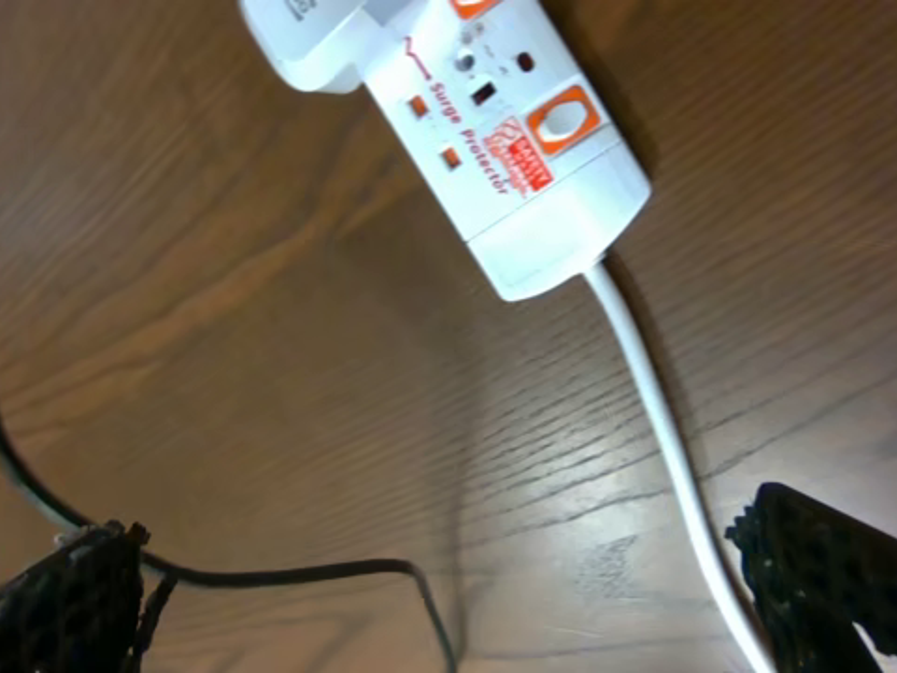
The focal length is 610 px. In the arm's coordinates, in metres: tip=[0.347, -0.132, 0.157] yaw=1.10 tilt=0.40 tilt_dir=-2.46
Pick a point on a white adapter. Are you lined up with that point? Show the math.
White adapter: at (464, 64)
Where the gripper would land: (571, 318)
Gap right in the image: about -0.040 m
Gap up in the image: about 0.094 m
Image right, in the arm's axes = (cos(yaw), sin(yaw)) = (cos(1.10), sin(1.10)) = (0.454, 0.891)
Image up, in the arm's axes = (-sin(yaw), cos(yaw)) = (-0.891, 0.454)
Move = gap right * image right + gap up * image up = -0.040 * (0.454, 0.891) + 0.094 * (-0.891, 0.454) = (-0.102, 0.007) m
Goal = tip + move = (0.347, -0.132) + (-0.102, 0.007) = (0.245, -0.125) m
Length of the move = sqrt((-0.102)^2 + 0.007^2) = 0.102 m
Lined up (within 0.02 m)? 0.102 >= 0.02, so no
